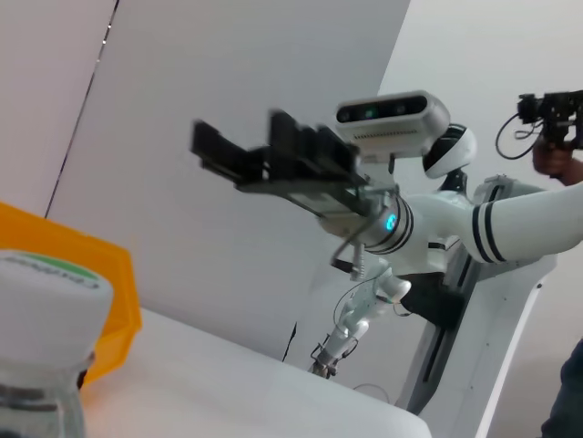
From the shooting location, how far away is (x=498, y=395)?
6.331 ft

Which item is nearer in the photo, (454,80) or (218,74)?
(218,74)

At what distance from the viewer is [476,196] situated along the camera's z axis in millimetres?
2072

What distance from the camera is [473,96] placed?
2446mm

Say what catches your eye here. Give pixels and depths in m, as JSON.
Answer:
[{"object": "trash can", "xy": [121, 310], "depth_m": 0.504}]

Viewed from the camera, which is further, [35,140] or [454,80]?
[454,80]

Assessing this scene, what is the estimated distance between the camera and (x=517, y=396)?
2652mm

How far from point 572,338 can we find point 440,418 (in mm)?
1042

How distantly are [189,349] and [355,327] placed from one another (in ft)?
4.29

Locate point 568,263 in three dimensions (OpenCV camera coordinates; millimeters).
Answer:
(1309, 194, 2591)

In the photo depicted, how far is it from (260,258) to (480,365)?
1.39m

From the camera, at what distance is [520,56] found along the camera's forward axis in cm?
241.3

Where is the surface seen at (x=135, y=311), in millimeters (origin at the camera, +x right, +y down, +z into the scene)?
(-138, 83, 510)

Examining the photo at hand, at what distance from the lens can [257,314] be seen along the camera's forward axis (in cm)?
80.8

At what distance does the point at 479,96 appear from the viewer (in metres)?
2.44

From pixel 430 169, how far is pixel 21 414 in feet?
6.72

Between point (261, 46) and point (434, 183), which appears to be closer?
point (261, 46)

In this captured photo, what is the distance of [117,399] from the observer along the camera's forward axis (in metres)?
0.48
